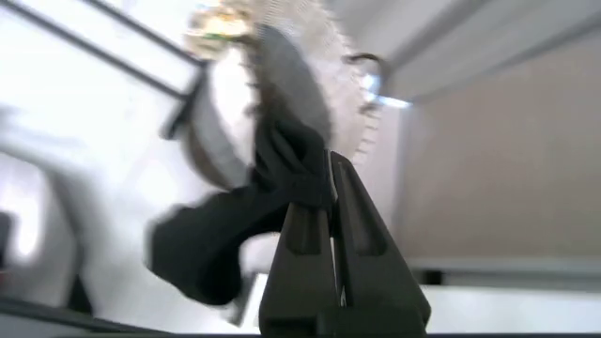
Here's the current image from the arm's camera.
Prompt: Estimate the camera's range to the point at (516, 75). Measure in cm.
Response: Estimated at 112.8 centimeters.

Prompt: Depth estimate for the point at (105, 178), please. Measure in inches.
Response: It's roughly 31.2 inches from the lens.

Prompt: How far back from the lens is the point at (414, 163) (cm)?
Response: It's 133.6 centimeters away.

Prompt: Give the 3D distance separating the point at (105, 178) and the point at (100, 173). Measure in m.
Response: I'd say 0.020 meters.

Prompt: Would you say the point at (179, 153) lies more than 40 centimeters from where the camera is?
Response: yep

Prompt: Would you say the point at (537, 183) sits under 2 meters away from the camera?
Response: yep

